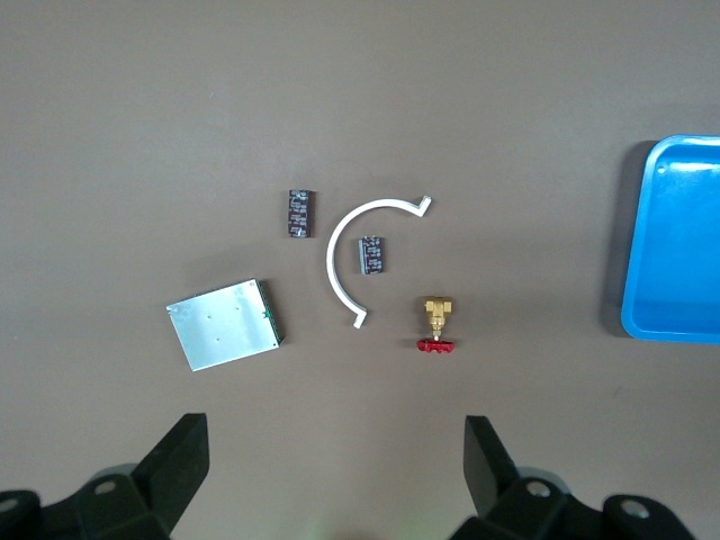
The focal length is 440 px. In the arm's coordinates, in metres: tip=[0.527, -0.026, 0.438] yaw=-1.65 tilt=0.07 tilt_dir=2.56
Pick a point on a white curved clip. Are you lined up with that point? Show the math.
White curved clip: at (384, 203)
Where the gripper would land: (366, 274)
Error right in the picture ≈ 0.024 m
Error up in the picture ≈ 0.093 m
Picture right, in the arm's axes = (cos(yaw), sin(yaw)) = (cos(-1.65), sin(-1.65)) = (-0.079, -0.997)
Picture up, in the arm's axes = (-sin(yaw), cos(yaw)) = (0.997, -0.079)
Move = error right × picture right + error up × picture up = 0.024 × (-0.079, -0.997) + 0.093 × (0.997, -0.079) = (0.091, -0.031) m
Target = tip + move = (0.527, -0.026) + (0.091, -0.031) = (0.618, -0.057) m
Length of the move = √(0.091² + (-0.031)²) = 0.096 m
Lined up (within 0.02 m)? 0.096 ≥ 0.02, so no
